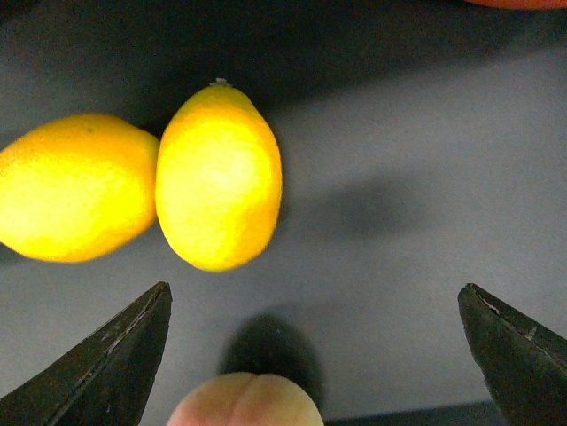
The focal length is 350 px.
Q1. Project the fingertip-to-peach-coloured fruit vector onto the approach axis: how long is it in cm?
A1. 2.2 cm

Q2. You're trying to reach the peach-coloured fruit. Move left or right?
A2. Left

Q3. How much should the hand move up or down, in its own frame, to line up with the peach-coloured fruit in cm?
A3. Down by 8.4 cm

